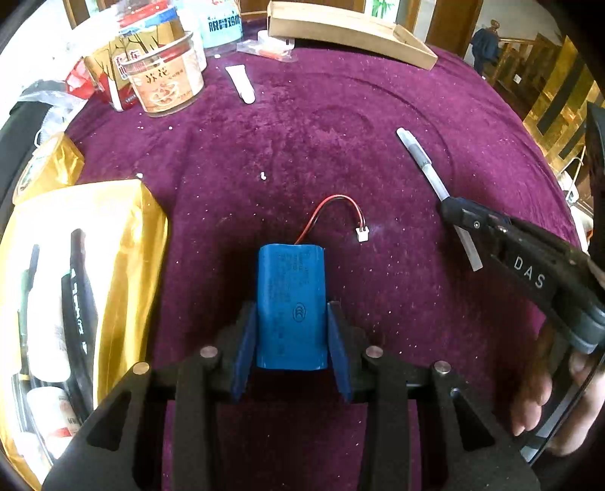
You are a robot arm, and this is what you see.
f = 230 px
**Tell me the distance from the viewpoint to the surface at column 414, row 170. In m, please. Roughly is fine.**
0.17 meters.

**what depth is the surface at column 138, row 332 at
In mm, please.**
102 millimeters.

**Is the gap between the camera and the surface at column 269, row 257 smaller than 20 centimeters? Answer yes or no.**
Yes.

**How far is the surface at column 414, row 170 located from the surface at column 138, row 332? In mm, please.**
233 millimeters.

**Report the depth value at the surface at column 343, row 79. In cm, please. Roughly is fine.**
24 centimeters.

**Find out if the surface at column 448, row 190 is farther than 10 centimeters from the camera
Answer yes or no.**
Yes.

